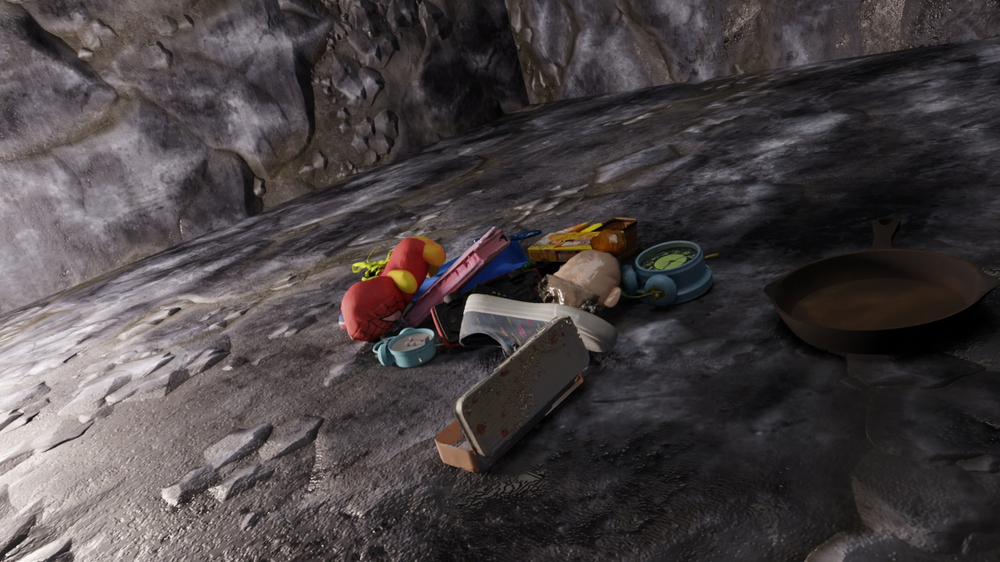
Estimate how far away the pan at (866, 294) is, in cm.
91.6
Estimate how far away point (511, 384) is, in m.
0.81
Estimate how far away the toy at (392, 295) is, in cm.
124.1
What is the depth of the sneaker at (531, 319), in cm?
99.0
